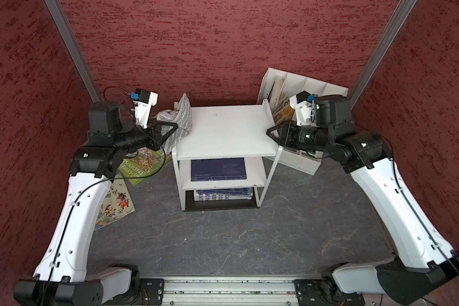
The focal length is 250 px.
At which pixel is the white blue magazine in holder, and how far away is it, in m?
(273, 80), 1.038 m
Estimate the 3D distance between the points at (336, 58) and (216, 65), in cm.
49.8
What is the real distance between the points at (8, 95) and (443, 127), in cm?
124.2
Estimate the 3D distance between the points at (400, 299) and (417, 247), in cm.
11.8
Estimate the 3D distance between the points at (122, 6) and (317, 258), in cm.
109.3
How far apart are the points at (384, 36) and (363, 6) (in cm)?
15.0
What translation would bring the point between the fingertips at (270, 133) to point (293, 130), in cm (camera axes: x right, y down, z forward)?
3.2, -0.3, -10.0
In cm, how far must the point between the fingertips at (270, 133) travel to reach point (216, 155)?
17.0
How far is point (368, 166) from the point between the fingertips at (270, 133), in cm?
29.1
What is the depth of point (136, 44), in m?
0.96
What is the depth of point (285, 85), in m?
1.06
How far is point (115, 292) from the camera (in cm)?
57.8
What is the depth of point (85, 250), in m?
0.43
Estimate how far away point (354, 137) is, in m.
0.48
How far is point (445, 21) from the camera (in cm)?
71.7
